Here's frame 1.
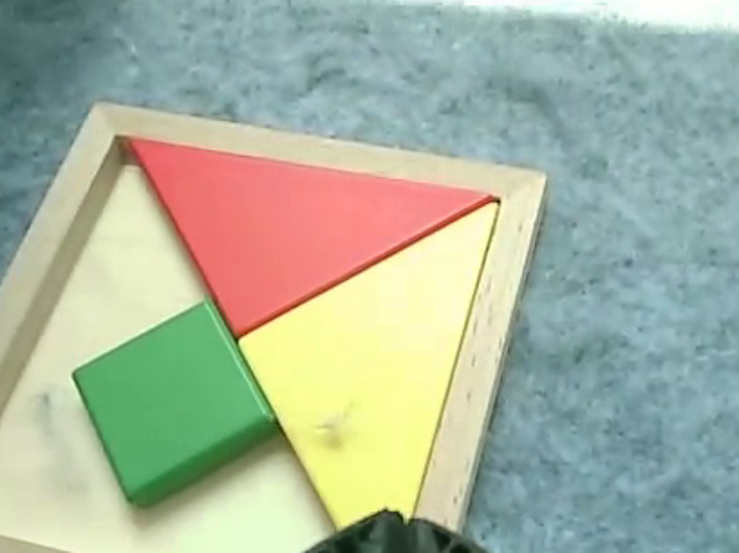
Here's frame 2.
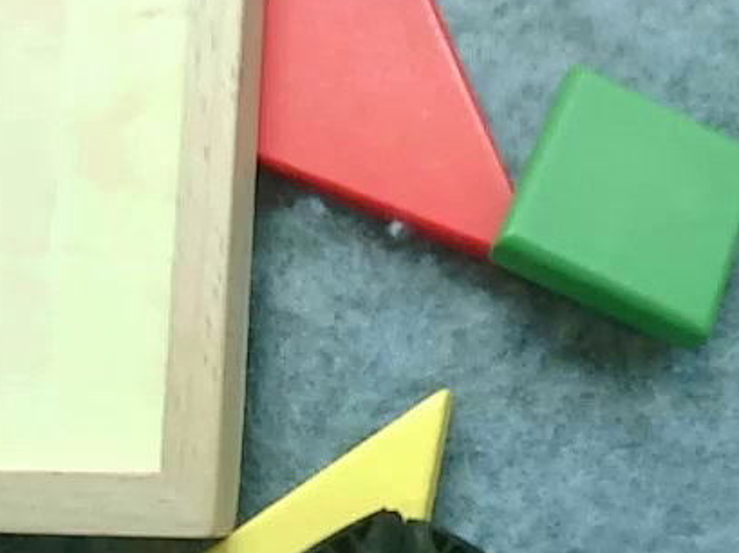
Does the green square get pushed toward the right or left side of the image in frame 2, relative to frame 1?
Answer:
right
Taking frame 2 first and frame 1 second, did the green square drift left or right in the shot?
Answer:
left
